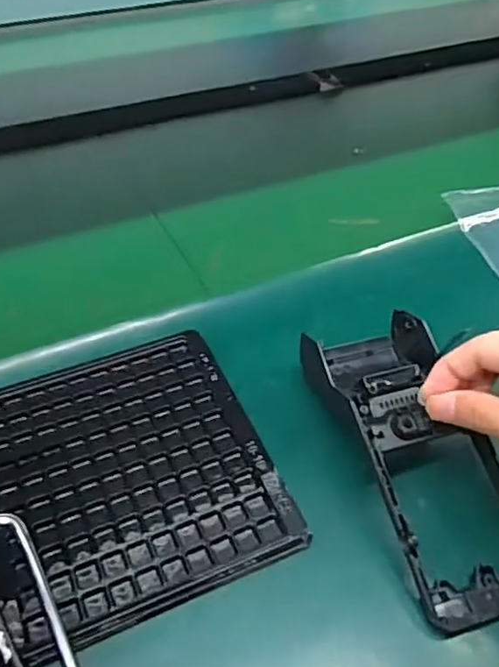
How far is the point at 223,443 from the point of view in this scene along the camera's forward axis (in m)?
0.363

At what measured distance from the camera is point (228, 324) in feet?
1.372

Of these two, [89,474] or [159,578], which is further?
[89,474]

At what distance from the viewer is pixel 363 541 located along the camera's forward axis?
0.334m

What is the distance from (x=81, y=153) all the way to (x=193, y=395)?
416 mm

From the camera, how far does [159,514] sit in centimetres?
33.3

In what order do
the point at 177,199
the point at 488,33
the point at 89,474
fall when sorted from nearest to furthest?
the point at 89,474, the point at 177,199, the point at 488,33

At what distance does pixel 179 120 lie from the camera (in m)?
0.717

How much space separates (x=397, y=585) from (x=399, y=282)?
23.3cm

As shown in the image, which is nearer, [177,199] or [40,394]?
[40,394]

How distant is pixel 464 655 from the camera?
0.307 metres

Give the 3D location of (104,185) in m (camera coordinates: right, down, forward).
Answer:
(-0.174, -0.178, 0.710)

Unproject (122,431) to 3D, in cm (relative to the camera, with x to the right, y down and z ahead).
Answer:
(-7.7, 6.0, 36.5)

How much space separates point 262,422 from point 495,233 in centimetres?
28.6

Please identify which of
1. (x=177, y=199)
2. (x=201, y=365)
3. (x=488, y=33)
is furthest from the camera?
(x=488, y=33)

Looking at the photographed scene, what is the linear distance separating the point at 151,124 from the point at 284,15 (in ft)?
1.791

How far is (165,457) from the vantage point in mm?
355

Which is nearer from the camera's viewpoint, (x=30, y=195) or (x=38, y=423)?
(x=38, y=423)

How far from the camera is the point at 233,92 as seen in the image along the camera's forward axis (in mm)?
718

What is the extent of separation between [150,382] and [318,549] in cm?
14.5

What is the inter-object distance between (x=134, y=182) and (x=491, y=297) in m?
0.443

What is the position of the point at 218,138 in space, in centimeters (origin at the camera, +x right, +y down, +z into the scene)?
(-3.9, -24.3, 74.3)

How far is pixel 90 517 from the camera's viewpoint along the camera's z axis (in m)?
0.326
